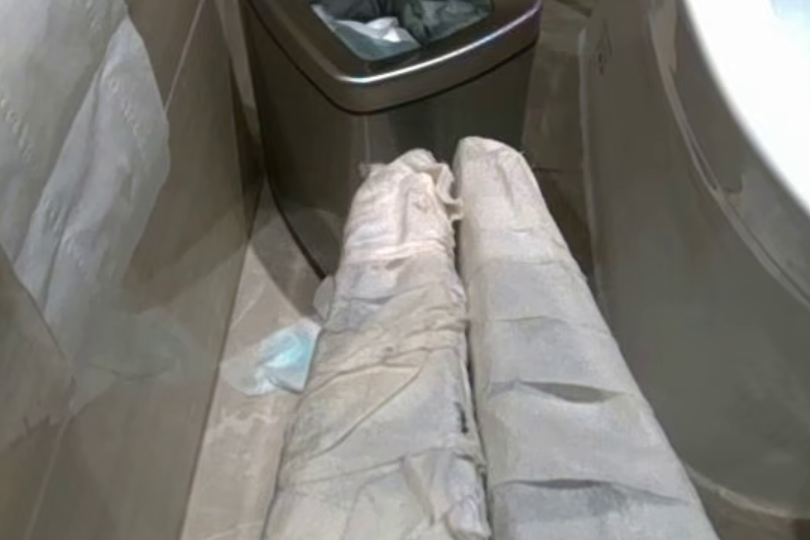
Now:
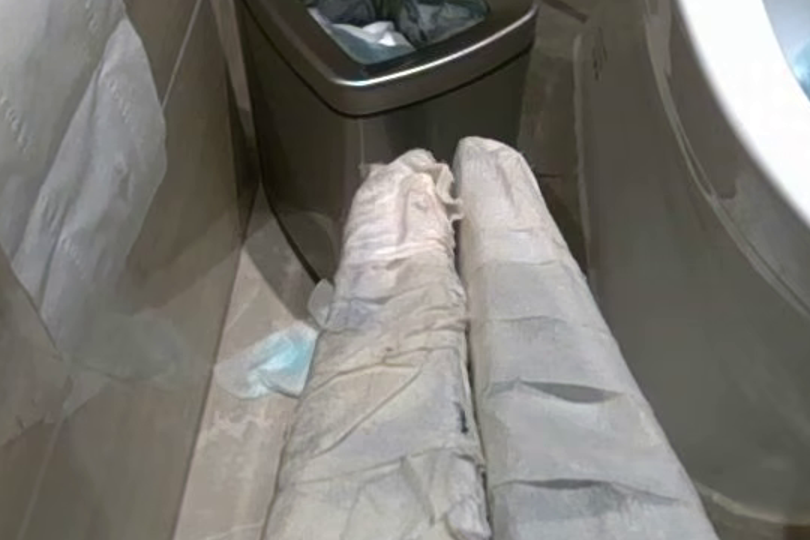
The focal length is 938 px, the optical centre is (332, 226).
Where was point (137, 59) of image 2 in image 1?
[139, 59]
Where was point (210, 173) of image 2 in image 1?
[215, 170]
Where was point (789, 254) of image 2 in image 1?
[796, 250]
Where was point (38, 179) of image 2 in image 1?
[40, 181]
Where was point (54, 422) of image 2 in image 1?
[60, 421]
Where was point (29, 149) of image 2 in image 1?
[30, 151]
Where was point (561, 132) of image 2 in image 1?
[567, 127]
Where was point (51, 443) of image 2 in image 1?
[57, 442]
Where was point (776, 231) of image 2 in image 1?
[782, 227]
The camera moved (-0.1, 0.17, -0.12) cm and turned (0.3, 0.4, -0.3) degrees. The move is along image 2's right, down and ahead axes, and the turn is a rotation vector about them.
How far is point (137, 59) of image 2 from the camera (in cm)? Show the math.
In image 1: (139, 59)
Lens distortion: small
Corrected for the turn = (139, 59) rotated by (-0.3, -0.4, 0.3) degrees = (133, 63)
Disparity in x = 133 − 137 = -4 px, too small to triangulate
Depth by eye ≈ 33.7 cm
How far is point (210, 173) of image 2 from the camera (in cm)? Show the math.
In image 1: (215, 170)
Lens distortion: small
Corrected for the turn = (215, 170) rotated by (-0.3, -0.4, 0.3) degrees = (209, 174)
Disparity in x = 209 − 210 = -1 px, too small to triangulate
Depth by eye ≈ 80.0 cm
